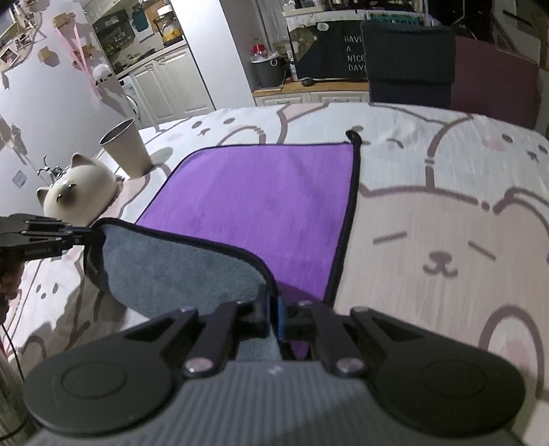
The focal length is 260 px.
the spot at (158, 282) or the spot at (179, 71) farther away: The spot at (179, 71)
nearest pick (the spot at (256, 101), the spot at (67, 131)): The spot at (67, 131)
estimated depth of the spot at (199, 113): 2326 millimetres
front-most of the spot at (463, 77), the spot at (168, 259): The spot at (168, 259)
